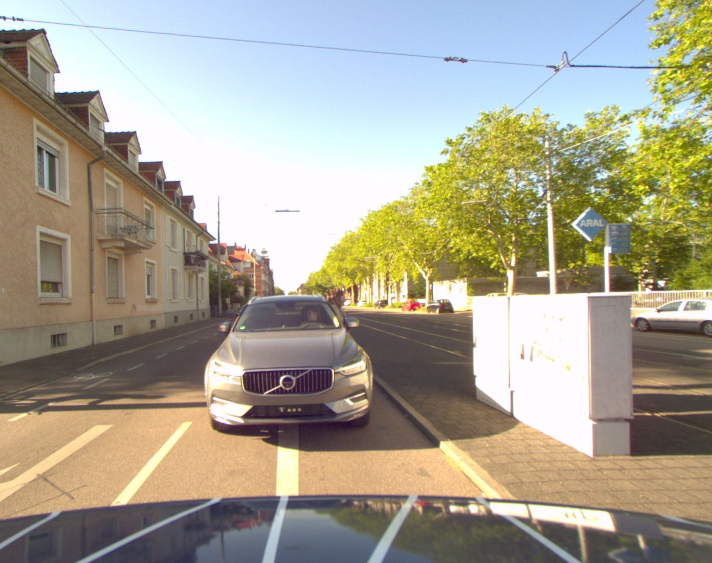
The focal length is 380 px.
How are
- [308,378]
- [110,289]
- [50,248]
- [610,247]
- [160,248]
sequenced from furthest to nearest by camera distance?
[610,247]
[160,248]
[110,289]
[50,248]
[308,378]

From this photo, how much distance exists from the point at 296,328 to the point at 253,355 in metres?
2.86

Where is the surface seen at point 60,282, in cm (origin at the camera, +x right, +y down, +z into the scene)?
(-964, 0, 1079)

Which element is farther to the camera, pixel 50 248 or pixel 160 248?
pixel 160 248

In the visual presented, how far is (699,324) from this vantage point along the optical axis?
16843 millimetres

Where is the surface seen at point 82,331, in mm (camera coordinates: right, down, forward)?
(-9530, 1707, 11574)

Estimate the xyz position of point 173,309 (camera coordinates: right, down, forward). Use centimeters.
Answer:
(-1152, 170, 2203)

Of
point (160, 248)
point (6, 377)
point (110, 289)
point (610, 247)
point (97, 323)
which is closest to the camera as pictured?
point (6, 377)

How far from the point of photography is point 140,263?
670 inches

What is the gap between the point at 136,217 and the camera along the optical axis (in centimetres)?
1688

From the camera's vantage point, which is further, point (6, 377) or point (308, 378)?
point (6, 377)

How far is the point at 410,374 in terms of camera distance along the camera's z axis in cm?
797

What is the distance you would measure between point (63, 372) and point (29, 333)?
1.99m

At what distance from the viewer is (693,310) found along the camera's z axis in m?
17.4

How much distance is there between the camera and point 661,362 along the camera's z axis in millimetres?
9633

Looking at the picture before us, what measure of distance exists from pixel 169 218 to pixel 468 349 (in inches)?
737

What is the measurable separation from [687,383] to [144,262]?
19.2 metres

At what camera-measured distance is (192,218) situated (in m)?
25.0

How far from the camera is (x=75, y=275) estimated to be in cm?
1142

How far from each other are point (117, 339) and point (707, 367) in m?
17.6

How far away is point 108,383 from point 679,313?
67.4 feet

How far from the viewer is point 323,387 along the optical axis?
12.1 ft

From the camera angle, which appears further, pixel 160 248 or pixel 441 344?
pixel 160 248
